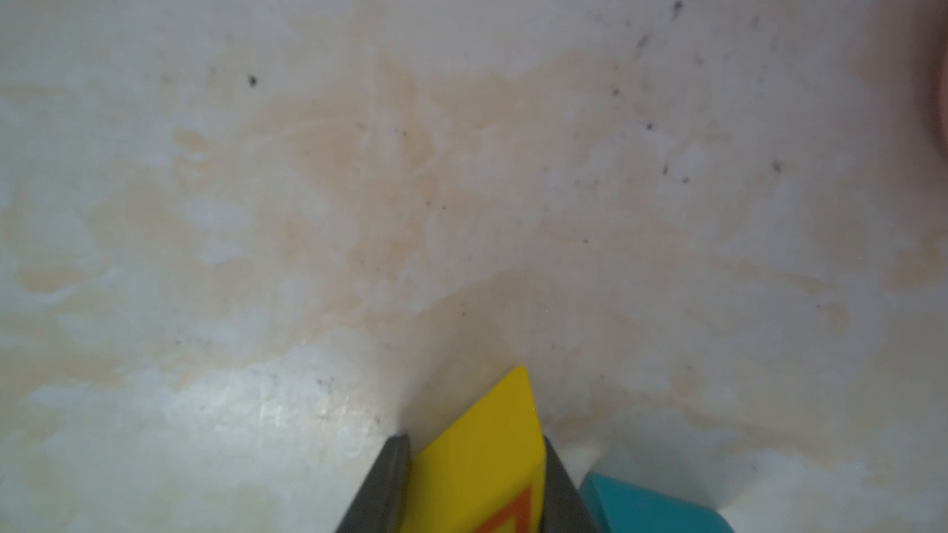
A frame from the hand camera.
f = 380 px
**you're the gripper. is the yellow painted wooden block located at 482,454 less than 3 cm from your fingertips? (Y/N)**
Y

